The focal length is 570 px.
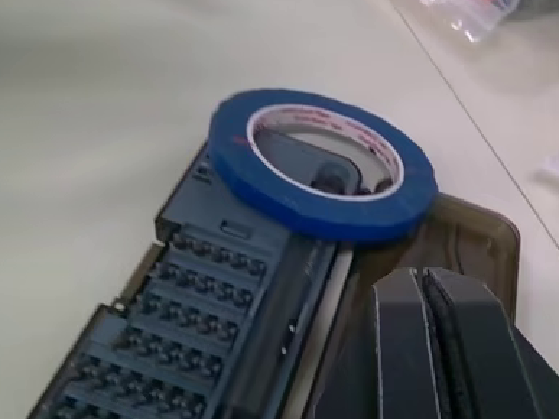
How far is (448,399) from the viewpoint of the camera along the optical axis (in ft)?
0.19

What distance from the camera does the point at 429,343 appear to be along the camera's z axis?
66 millimetres

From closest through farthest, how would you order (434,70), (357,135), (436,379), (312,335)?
1. (436,379)
2. (312,335)
3. (357,135)
4. (434,70)

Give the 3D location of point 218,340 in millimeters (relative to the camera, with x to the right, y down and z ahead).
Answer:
(-23, 50, 216)

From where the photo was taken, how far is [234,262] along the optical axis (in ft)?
0.79

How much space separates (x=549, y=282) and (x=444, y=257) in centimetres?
6.4

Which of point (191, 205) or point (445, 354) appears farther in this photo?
point (191, 205)

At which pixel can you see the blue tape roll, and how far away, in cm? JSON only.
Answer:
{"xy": [319, 163], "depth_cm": 28.3}

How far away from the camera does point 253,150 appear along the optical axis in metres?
0.27

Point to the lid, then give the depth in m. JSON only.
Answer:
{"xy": [464, 237], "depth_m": 0.284}

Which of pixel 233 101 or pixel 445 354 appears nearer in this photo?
pixel 445 354

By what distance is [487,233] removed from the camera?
29.0cm

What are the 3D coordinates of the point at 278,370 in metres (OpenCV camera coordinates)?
(-0.001, 0.061, 0.212)

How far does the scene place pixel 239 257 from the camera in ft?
0.80

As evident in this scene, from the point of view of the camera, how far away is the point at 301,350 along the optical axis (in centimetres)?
22.5

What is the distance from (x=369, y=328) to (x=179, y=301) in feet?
0.55

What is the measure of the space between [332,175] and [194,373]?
11.9 cm

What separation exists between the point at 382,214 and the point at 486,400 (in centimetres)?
20.2

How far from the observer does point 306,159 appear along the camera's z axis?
0.28 metres
